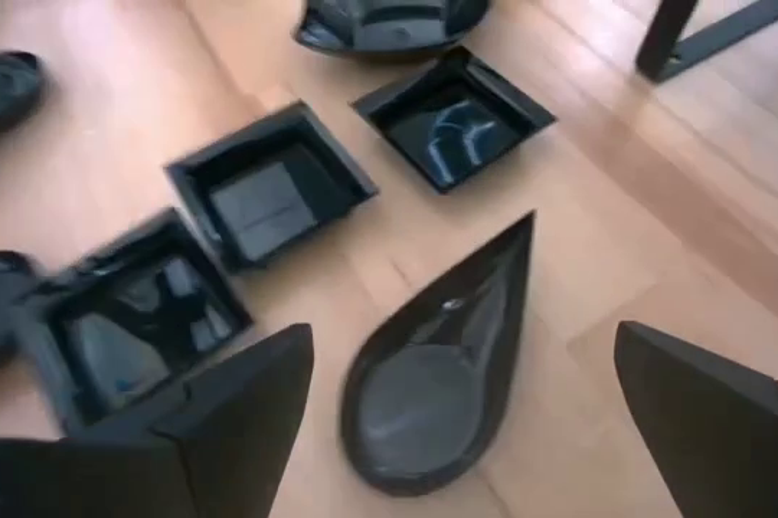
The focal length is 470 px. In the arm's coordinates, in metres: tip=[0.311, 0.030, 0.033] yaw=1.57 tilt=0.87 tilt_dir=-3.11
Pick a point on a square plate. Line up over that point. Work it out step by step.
Square plate: at (451, 114)
Spot straight below the gripper: (464, 383)
Gap right in the image ≈ -0.001 m
Gap up in the image ≈ 0.122 m
Image right, in the arm's axes = (cos(yaw), sin(yaw)) = (cos(1.57), sin(1.57)) = (0.001, 1.000)
Image up, in the arm's axes = (-sin(yaw), cos(yaw)) = (-1.000, 0.001)
Move = gap right · image right + gap up · image up = -0.001 · (0.001, 1.000) + 0.122 · (-1.000, 0.001) = (-0.122, -0.001) m
Goal = tip + move = (0.311, 0.030) + (-0.122, -0.001) = (0.189, 0.029) m
Length of the move = √((-0.122)² + (-0.001)²) = 0.122 m
Lined up already (within 0.02 m)? 0.122 ≥ 0.02, so no
